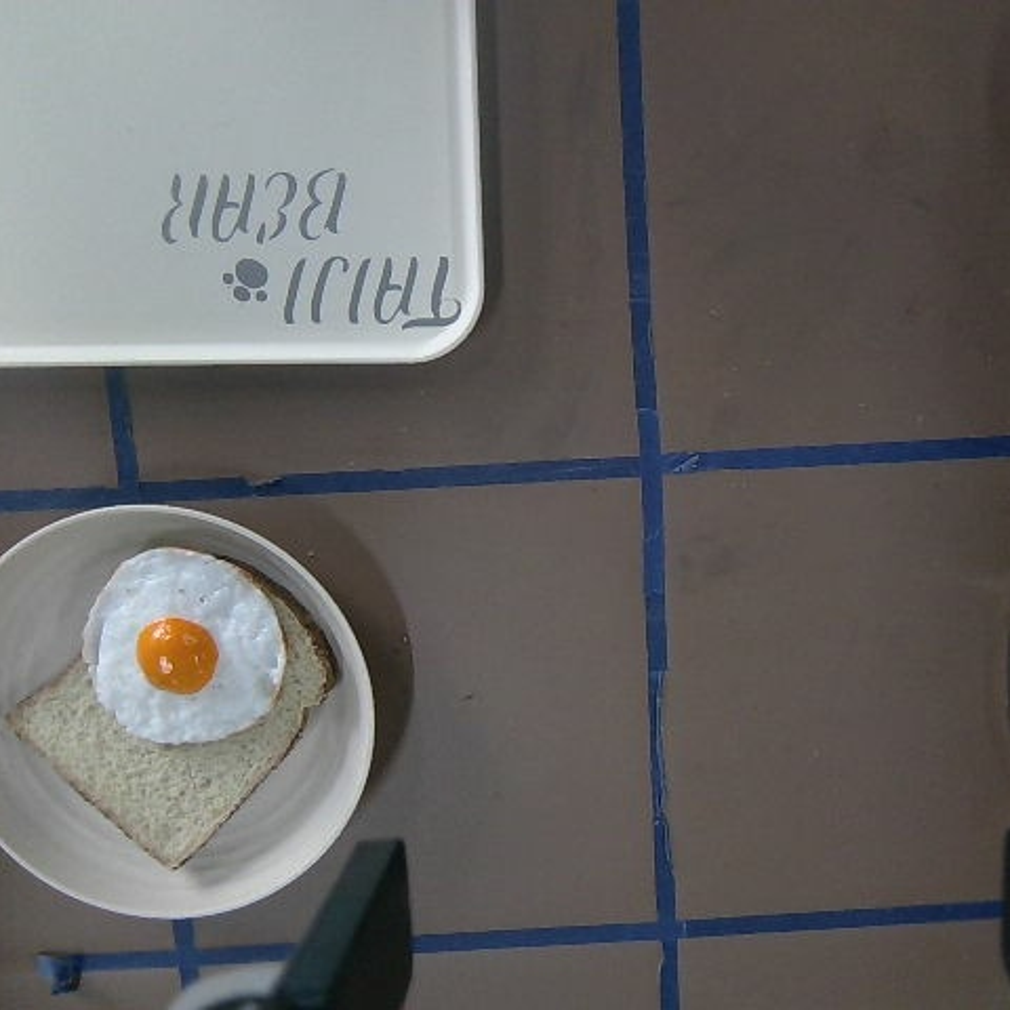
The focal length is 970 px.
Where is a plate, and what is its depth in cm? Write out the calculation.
Location: (22, 619)
Edges: (162, 508), (162, 916)
Size in the image = 916 - 508 = 408 px
Physical size ≈ 20.0 cm
Depth = focal length * physical size / size in the image = 970 * 20.0 / 408 = 47.5 cm
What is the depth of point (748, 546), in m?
0.470
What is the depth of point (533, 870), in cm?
49.2
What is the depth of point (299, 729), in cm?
46.0
